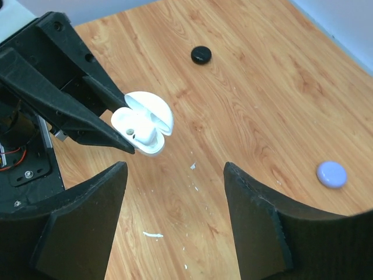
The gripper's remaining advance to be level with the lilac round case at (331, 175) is 12.9 cm.
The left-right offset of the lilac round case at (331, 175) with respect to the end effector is 26.9 cm to the right.
